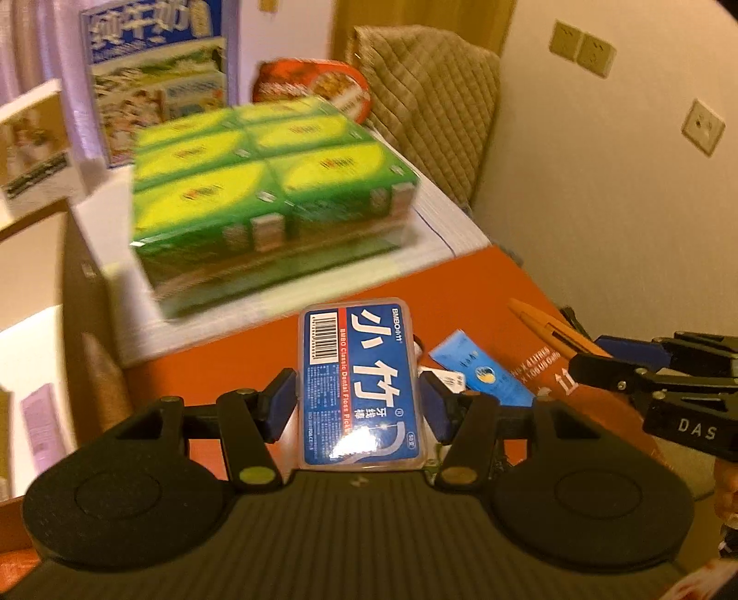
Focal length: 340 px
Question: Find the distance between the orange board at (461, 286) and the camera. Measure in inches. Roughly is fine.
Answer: 14 inches or so.

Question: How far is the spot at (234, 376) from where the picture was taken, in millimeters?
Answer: About 270 millimeters.

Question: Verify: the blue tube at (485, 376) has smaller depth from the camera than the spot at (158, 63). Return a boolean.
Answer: true

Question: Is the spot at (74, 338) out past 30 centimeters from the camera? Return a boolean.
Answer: false

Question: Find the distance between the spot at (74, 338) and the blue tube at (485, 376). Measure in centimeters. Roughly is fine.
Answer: My estimate is 32 centimeters.

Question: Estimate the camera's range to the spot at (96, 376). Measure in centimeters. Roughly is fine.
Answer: The spot at (96, 376) sits about 17 centimeters away.

